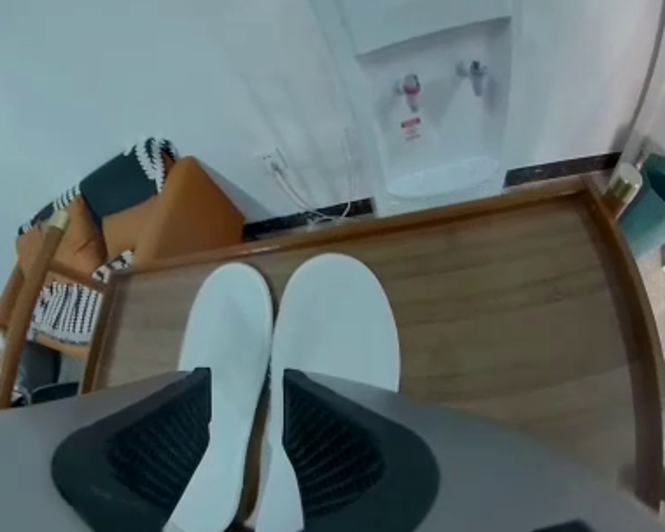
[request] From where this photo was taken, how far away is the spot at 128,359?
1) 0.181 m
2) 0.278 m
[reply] 2)
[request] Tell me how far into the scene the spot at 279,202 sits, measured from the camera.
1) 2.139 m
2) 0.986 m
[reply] 2)
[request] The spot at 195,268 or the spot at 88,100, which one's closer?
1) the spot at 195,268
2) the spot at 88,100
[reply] 1)
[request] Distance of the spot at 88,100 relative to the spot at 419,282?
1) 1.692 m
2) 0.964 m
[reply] 2)
